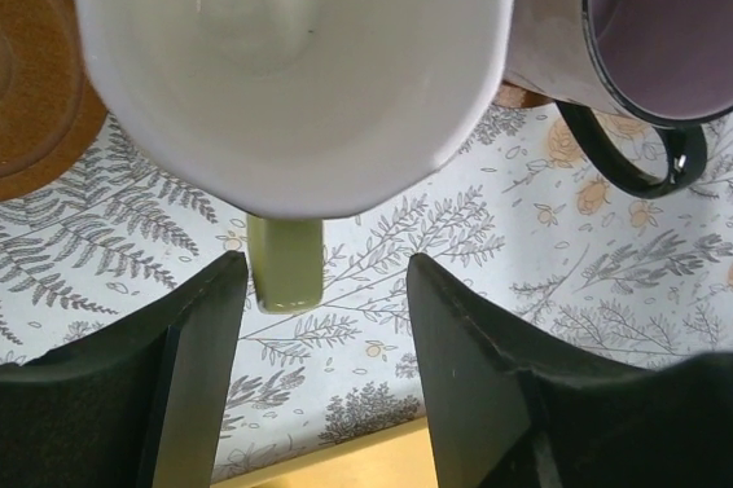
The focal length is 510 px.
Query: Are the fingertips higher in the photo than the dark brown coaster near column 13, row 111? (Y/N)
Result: N
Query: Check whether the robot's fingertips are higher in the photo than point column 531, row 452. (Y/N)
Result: Y
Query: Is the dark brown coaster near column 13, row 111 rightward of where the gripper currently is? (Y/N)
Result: N
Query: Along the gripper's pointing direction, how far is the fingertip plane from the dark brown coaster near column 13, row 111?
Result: 6.3 centimeters
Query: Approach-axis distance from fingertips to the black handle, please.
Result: 3.9 centimeters
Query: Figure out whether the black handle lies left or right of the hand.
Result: right
